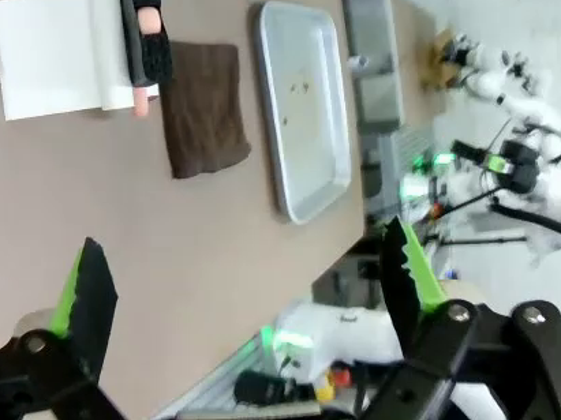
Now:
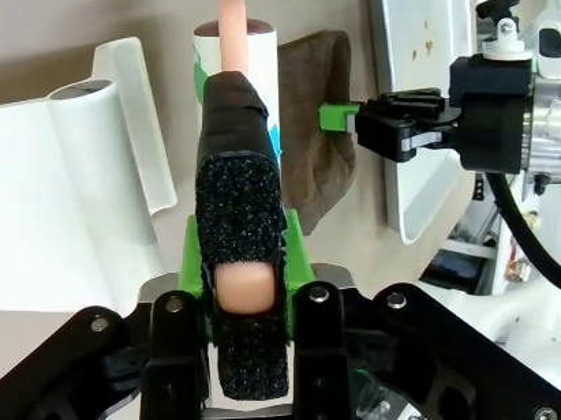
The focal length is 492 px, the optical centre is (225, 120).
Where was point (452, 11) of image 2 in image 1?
[326, 67]
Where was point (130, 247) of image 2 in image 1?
[116, 50]
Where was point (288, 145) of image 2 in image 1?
[196, 104]
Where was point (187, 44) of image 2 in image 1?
hidden
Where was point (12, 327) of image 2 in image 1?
[24, 148]
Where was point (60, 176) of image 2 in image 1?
[83, 25]
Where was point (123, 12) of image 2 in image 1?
out of view
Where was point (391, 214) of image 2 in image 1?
[280, 198]
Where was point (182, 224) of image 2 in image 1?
[128, 127]
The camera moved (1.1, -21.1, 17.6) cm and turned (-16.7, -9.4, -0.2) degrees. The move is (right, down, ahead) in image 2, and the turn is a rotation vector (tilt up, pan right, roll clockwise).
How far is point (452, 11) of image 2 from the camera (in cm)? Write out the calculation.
Same point in image 1: (326, 67)
Lens distortion: too large to triangulate
Depth ≈ 69.0 cm
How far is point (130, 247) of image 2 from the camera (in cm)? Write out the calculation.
Same point in image 1: (116, 50)
Lens distortion: small
Corrected for the turn = (116, 50) rotated by (16.7, 9.4, 0.2) degrees = (194, -104)
Parallax in y = -104 - 247 = -351 px
Pixels from centre = -104 - 120 = -224 px
Depth = (focal length × move down - pixels from centre × move ahead) / parallax = (492 × (-21.1) - (-224) × 17.6) / (-351) = (-10381.2 - (-3942.4)) / (-351) = -6438.8 / (-351) = 18.3 cm
